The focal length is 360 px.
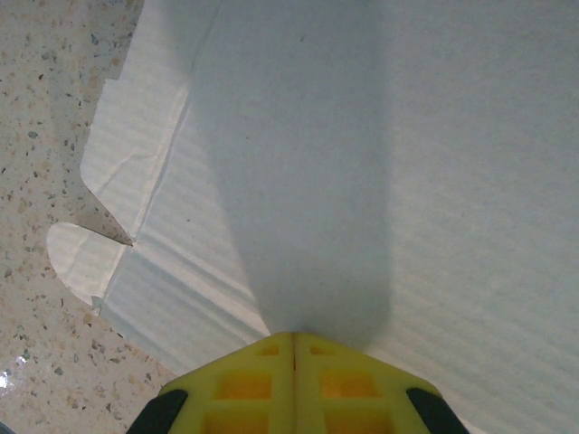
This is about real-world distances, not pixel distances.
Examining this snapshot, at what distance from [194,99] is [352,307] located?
2.87 inches

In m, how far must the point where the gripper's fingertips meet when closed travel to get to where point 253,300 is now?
0.018

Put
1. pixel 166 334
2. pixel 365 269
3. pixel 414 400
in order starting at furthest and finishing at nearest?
1. pixel 166 334
2. pixel 365 269
3. pixel 414 400

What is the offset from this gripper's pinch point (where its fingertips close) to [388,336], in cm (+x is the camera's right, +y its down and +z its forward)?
(2.3, -0.6, -0.6)

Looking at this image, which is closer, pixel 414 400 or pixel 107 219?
pixel 414 400

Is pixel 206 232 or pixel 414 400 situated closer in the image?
pixel 414 400

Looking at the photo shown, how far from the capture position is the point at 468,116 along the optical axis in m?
0.080

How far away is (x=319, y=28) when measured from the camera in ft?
0.295

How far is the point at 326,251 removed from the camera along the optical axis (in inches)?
3.61

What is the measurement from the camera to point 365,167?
0.088m

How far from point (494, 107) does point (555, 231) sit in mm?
30

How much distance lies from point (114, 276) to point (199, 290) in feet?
0.106

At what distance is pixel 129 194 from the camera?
0.111 m

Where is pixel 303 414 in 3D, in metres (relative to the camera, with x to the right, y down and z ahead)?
(0.002, 0.031, 0.056)

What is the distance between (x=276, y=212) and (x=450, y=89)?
51mm

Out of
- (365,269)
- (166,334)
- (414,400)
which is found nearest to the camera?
(414,400)

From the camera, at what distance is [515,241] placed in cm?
7.8

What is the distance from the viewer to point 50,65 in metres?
0.120

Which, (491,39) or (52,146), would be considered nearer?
(491,39)

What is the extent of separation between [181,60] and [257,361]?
86 millimetres

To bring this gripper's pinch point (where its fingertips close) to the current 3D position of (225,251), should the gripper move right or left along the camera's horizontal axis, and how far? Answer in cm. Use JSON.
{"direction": "left", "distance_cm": 2.0}

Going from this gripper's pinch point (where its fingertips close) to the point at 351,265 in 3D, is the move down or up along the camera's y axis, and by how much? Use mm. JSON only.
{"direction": "up", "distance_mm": 23}

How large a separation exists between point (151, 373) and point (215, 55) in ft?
0.324

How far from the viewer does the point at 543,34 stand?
75mm

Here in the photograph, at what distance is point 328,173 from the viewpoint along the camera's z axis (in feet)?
0.297

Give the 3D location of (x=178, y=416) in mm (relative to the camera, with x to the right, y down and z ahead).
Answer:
(-18, 31, 56)

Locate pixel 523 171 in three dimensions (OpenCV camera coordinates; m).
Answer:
(0.051, -0.011, 0.077)
